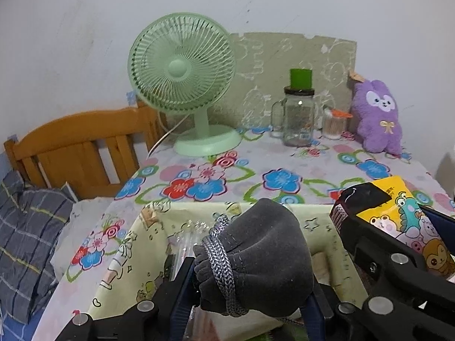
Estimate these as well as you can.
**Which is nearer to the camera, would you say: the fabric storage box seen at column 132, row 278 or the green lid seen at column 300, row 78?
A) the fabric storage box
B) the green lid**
A)

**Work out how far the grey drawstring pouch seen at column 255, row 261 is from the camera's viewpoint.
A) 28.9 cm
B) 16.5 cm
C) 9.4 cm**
C)

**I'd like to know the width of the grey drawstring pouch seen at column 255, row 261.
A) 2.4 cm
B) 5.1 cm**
B)

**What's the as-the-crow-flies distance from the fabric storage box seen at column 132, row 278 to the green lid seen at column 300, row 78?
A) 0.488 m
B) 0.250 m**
A)

